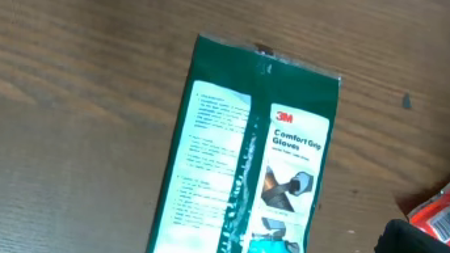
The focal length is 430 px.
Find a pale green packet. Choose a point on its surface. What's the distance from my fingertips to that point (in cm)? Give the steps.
Where the fingertips would meet: at (177, 243), depth ≈ 9.5 cm
Pale green packet: at (238, 201), depth ≈ 35.2 cm
Ahead = object depth - fingertip depth = 35.2 - 9.5 = 25.7 cm
Right of the fingertips ≈ 4.7 cm
Down from the fingertips ≈ 5.6 cm
Total distance = √(ahead² + right² + down²) = √(25.7² + 4.7² + 5.6²) = 26.7 cm
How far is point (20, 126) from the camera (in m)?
0.334
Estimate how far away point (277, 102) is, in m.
0.378
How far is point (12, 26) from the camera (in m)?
0.343
